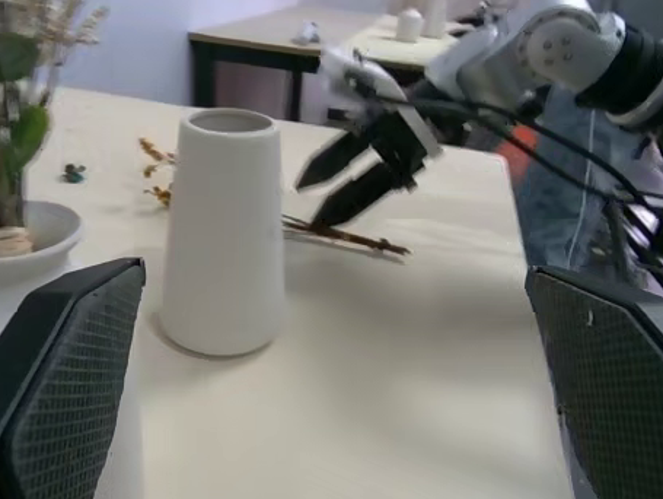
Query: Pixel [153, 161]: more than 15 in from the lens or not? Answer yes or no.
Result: Yes.
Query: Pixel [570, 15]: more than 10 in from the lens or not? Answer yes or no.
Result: Yes.
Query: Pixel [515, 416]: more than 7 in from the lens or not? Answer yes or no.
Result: Yes.
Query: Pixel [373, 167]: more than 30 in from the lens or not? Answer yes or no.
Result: No.
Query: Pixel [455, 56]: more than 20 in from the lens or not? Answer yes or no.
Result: No.
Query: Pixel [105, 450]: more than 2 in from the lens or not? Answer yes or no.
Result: Yes.
